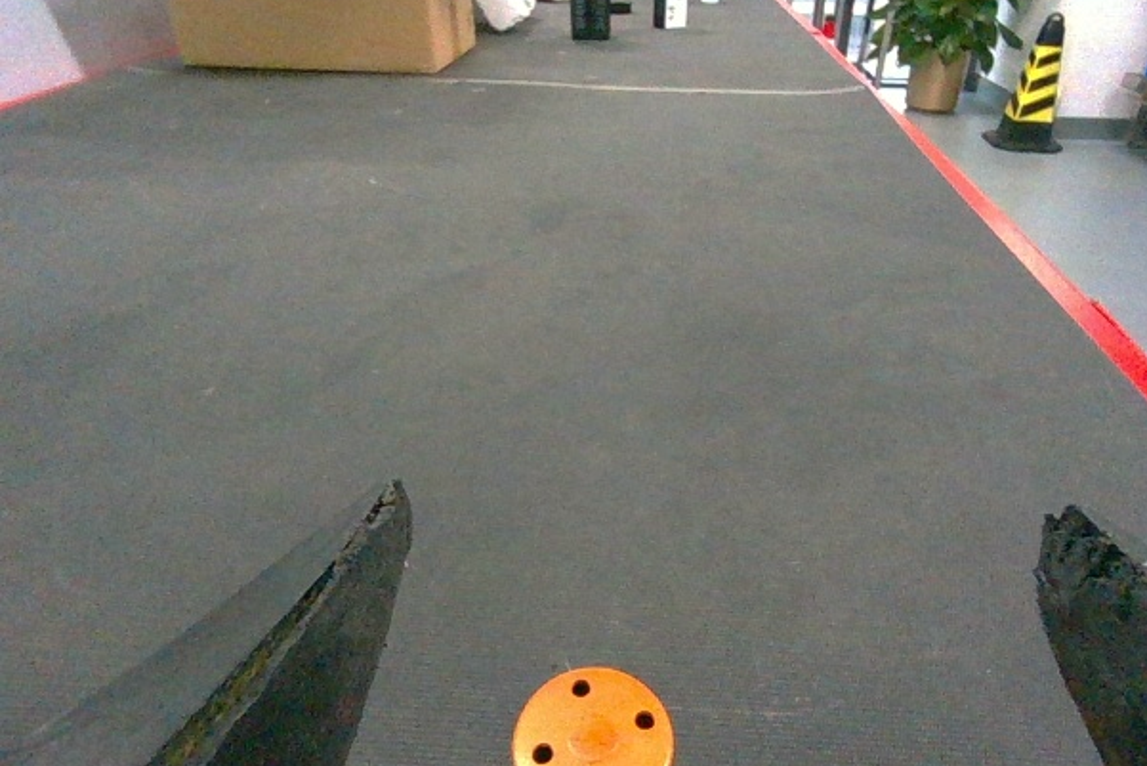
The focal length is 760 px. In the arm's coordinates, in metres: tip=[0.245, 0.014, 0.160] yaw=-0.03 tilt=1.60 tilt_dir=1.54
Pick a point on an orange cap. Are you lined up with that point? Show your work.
Orange cap: at (594, 732)
Going straight down, the gripper lands: below the picture
Gap right in the picture ≈ -0.016 m
Gap up in the picture ≈ 0.062 m
Picture right, in the arm's axes = (cos(yaw), sin(yaw)) = (cos(-0.03), sin(-0.03)) = (1.000, -0.030)
Picture up, in the arm's axes = (-sin(yaw), cos(yaw)) = (0.030, 1.000)
Move = gap right * picture right + gap up * picture up = -0.016 * (1.000, -0.030) + 0.062 * (0.030, 1.000) = (-0.014, 0.062) m
Target = tip + move = (0.245, 0.014) + (-0.014, 0.062) = (0.231, 0.076) m
Distance to move = sqrt((-0.014)^2 + 0.062^2) = 0.064 m
Lined up (within 0.02 m)? 0.064 >= 0.02, so no
